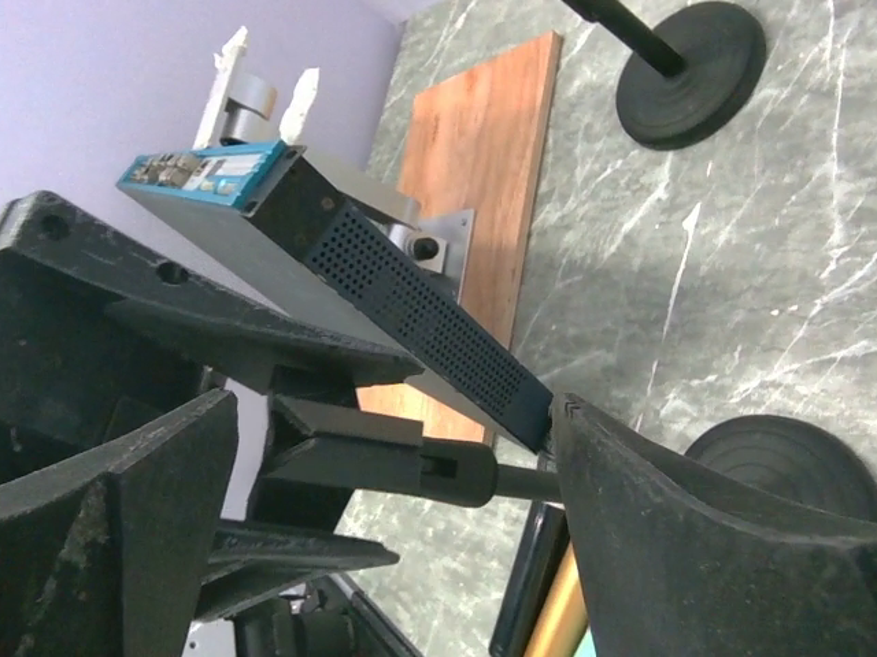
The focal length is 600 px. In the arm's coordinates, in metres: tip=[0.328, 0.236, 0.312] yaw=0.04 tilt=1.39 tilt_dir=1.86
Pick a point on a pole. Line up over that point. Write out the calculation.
Pole: pixel (426, 472)
Where the gripper would land: (835, 489)
Offset right in the image: about -0.019 m
Offset up in the image: about -0.013 m (as if seen from straight overhead; perspective puts the point's pixel above the landing spot)
Image right, in the arm's axes = (cos(yaw), sin(yaw)) = (cos(0.04), sin(0.04)) = (0.999, 0.040)
Image up, in the arm's axes = (-sin(yaw), cos(yaw)) = (-0.040, 0.999)
Move = offset right * image right + offset up * image up = -0.019 * (0.999, 0.040) + (-0.013) * (-0.040, 0.999) = (-0.018, -0.014) m
Goal = tip + move = (0.328, 0.236) + (-0.018, -0.014) = (0.310, 0.222) m
Length of the move = sqrt((-0.018)^2 + (-0.014)^2) = 0.023 m
Lined up before moving (within 0.02 m)? 0.023 >= 0.02, so no
